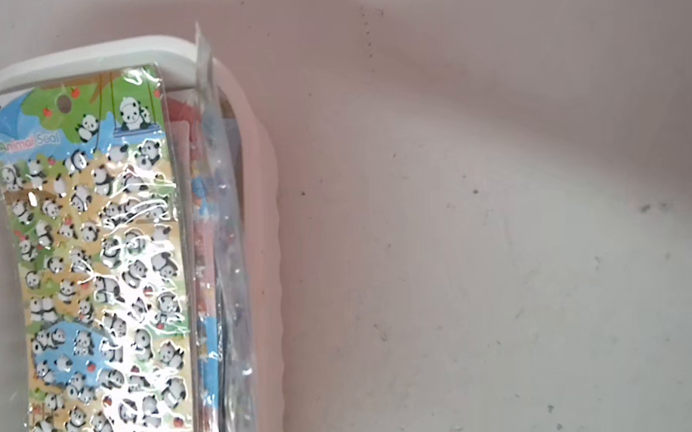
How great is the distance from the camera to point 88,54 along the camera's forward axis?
7.83 inches

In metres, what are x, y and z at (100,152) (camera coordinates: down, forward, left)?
(-0.028, 0.215, 0.114)

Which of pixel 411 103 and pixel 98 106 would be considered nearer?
pixel 98 106

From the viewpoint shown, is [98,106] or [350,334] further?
[350,334]

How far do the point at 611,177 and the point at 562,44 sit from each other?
0.170 ft

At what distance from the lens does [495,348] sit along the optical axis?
0.758ft

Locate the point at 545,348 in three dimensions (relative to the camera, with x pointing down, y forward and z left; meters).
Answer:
(0.047, 0.228, -0.072)

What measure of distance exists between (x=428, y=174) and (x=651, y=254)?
80 mm

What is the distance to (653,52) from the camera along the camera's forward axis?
22.5 centimetres

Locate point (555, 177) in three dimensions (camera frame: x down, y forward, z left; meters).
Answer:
(-0.015, 0.229, -0.077)

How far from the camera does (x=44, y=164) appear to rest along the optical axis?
8.66 inches

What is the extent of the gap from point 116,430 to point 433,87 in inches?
8.05

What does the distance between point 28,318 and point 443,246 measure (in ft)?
0.67

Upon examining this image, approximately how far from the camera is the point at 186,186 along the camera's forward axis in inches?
8.46

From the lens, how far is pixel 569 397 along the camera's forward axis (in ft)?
0.74

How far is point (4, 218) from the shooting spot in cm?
23.5

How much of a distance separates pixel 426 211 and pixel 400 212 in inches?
0.42

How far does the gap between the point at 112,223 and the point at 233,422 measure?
98mm

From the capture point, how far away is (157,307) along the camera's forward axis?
220 millimetres

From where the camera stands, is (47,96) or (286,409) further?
(286,409)

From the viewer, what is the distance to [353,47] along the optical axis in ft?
0.80
